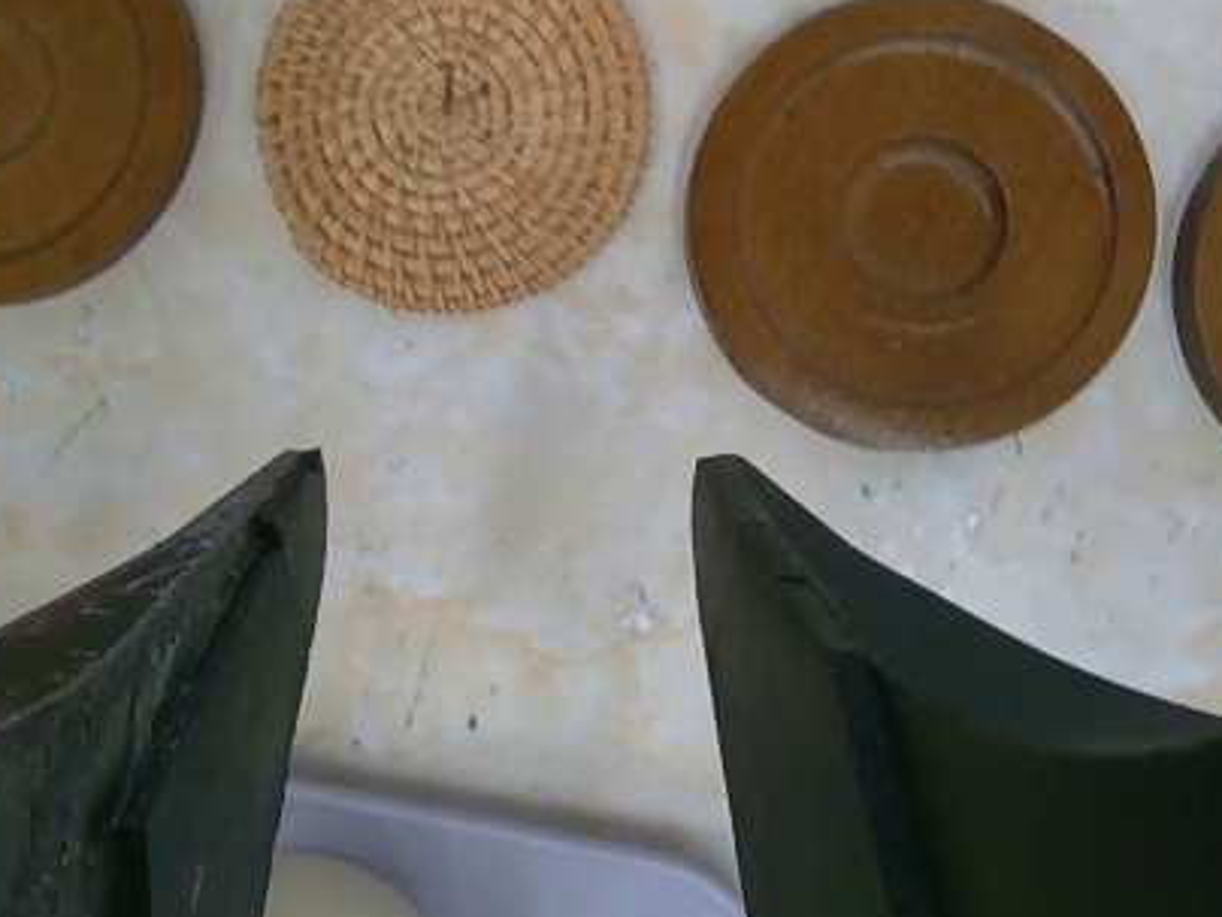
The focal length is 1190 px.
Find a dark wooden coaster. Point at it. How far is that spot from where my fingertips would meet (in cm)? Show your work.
Where the fingertips would meet: at (508, 480), depth ≈ 14.9 cm
Dark wooden coaster: at (924, 201), depth ≈ 28.4 cm
Ahead = object depth - fingertip depth = 28.4 - 14.9 = 13.5 cm
Right of the fingertips ≈ 9.6 cm
Down from the fingertips ≈ -4.8 cm
Distance = √(ahead² + right² + down²) = √(13.5² + 9.6² + (-4.8)²) = 17.2 cm
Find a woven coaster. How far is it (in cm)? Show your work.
Position in the image: (455, 89)
Edges: (258, 113), (648, 113)
Apparent size = 648 - 258 = 390 px
Real size ≈ 9.6 cm
Distance = focal length · real size / apparent size = 1190 · 9.6 / 390 = 29.3 cm
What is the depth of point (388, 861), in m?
0.281
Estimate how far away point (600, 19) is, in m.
0.290
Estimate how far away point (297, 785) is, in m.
0.281
